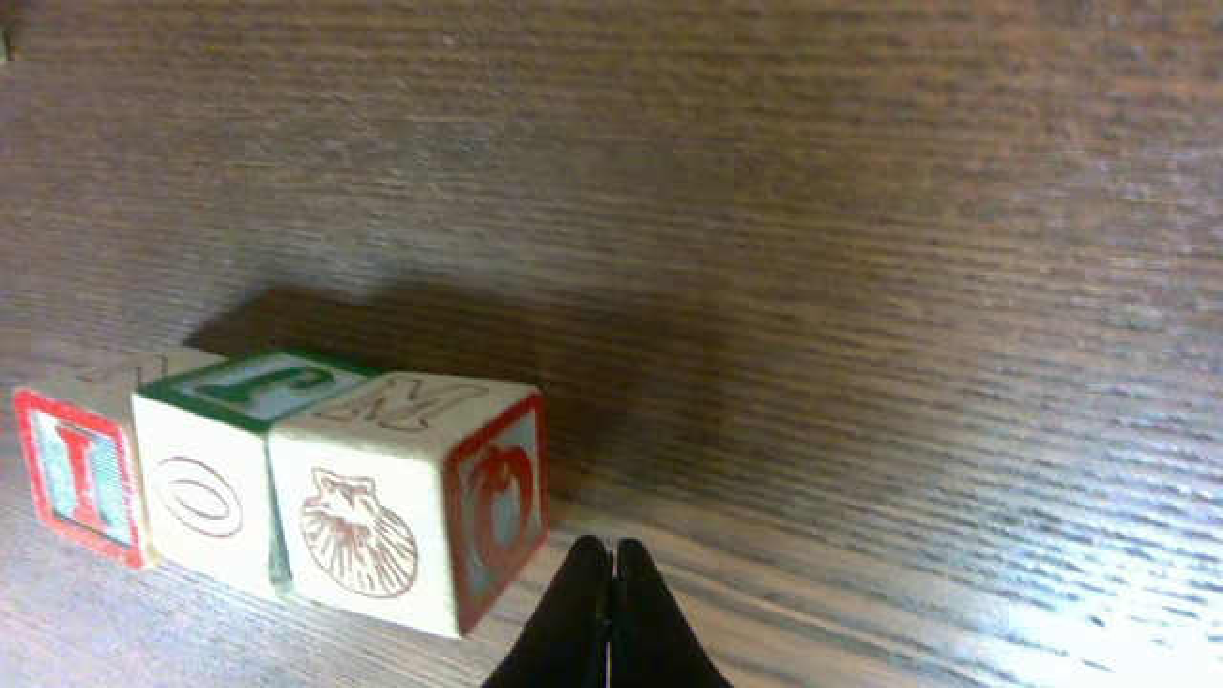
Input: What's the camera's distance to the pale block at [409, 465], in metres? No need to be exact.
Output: 0.09 metres
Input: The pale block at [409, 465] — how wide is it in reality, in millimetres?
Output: 42 millimetres
